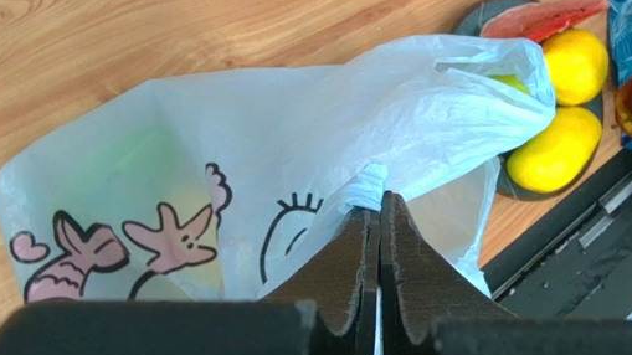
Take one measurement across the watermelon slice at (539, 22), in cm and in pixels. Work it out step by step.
True size ≈ 11.4 cm
Edges: (482, 30), (592, 15)
Size in pixels = √((592 − 482)² + (30 − 15)²) = 111 px
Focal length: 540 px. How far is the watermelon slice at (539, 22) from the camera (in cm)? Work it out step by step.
Distance = focal length × true size ÷ size in pixels = 540 × 11.4 ÷ 111 = 55.5 cm
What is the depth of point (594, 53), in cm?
52.4
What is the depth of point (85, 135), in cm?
37.2
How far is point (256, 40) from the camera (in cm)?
45.4
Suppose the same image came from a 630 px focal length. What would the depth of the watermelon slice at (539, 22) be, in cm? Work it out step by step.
Distance = focal length × true size ÷ size in pixels = 630 × 11.4 ÷ 111 = 64.7 cm
